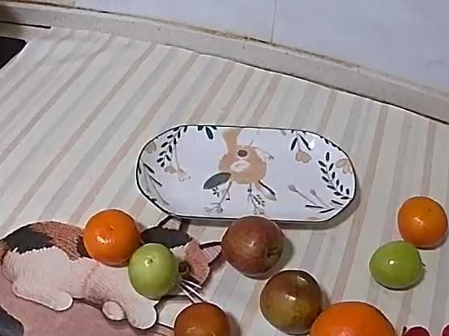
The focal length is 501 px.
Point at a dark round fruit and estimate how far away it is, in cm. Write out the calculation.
Pixel: (203, 328)
Edge pixels: (174, 330), (231, 330)
Span in the image = 231 - 174 = 57 px
Real span ~ 5.6 cm
Depth = focal length * real span / span in the image = 501 * 5.6 / 57 = 49.2 cm
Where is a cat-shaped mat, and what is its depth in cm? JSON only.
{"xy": [65, 273], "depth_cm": 56.8}
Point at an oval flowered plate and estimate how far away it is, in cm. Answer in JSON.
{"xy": [246, 173], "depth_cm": 65.0}
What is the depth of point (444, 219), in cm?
56.0
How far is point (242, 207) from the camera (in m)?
0.617
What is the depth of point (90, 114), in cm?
73.5
